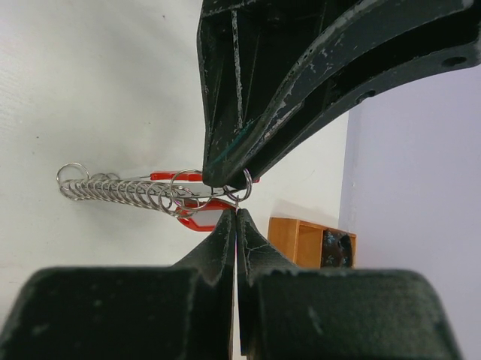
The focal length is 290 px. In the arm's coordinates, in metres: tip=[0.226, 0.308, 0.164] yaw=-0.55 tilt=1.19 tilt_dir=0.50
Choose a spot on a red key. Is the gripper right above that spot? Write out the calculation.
Red key: at (197, 222)
Where the gripper would land: (195, 211)
Error right in the picture ≈ 0.005 m
Error up in the picture ≈ -0.006 m
Picture right, in the arm's axes = (cos(yaw), sin(yaw)) = (cos(-0.55), sin(-0.55)) = (0.853, -0.523)
Picture up, in the arm's axes = (-sin(yaw), cos(yaw)) = (0.523, 0.853)
Move = error right * picture right + error up * picture up = 0.005 * (0.853, -0.523) + (-0.006) * (0.523, 0.853) = (0.001, -0.008) m
Target = tip + move = (0.226, 0.308) + (0.001, -0.008) = (0.227, 0.300) m
Length of the move = sqrt(0.001^2 + (-0.008)^2) = 0.008 m
Lined up (within 0.02 m)? 0.008 < 0.02, so yes
